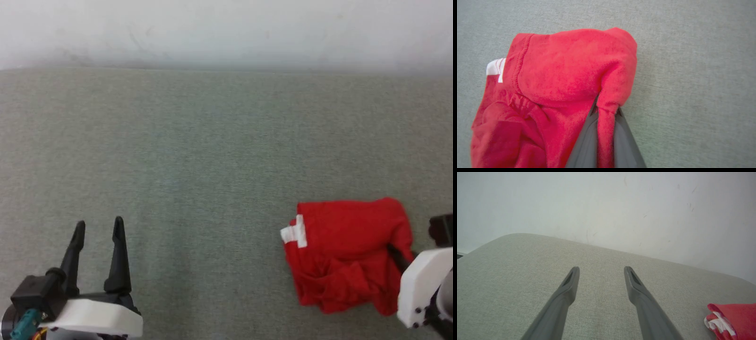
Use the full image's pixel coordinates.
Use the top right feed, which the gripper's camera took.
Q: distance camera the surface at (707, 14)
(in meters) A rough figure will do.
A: Looks like 0.16 meters.
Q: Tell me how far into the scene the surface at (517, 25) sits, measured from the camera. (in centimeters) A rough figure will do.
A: Close to 18 centimeters.
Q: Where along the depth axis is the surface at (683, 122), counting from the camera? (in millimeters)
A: Estimated at 124 millimeters.
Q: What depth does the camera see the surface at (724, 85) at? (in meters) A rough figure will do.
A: Roughly 0.13 meters from the viewpoint.
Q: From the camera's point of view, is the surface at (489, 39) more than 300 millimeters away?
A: No
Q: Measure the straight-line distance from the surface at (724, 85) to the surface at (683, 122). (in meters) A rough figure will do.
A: Estimated: 0.07 meters.
